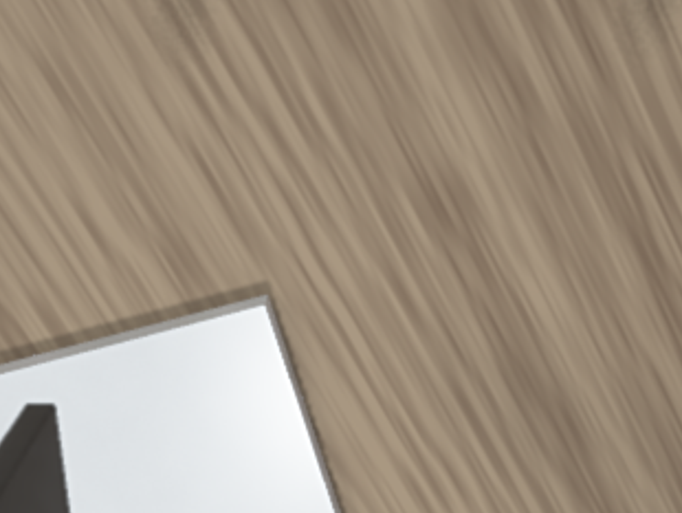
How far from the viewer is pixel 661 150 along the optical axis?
0.727ft

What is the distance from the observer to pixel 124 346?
23.5cm

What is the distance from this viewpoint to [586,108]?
8.63 inches

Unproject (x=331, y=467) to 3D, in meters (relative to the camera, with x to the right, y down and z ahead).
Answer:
(-0.002, 0.055, 0.252)

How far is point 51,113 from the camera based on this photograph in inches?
8.85

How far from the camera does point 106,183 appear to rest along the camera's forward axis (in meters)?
0.230

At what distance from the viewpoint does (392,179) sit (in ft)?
0.743

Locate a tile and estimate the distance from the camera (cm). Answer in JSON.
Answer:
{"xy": [159, 511], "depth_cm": 25.0}

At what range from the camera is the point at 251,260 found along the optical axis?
23.5 centimetres

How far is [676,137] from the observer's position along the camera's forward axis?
0.723ft

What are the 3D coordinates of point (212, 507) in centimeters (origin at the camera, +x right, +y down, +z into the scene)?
(-3.3, 6.4, 24.9)
